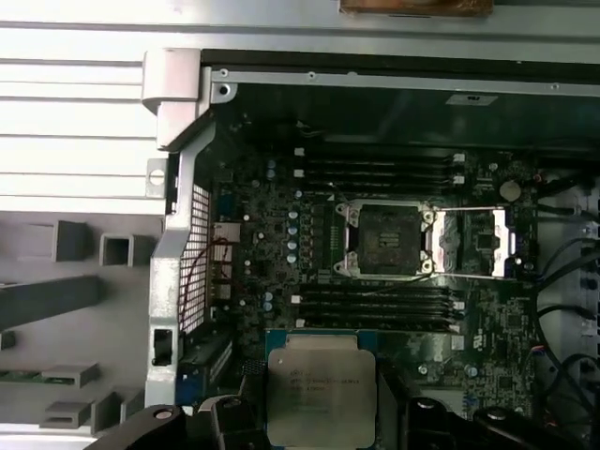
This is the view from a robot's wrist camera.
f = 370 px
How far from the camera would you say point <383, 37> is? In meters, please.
about 0.387 meters
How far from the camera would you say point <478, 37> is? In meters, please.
about 0.386 meters
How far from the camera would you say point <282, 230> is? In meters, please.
about 0.353 meters
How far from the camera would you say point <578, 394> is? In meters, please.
about 0.345 meters
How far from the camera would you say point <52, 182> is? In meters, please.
about 0.380 meters
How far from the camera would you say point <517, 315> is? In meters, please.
about 0.351 meters
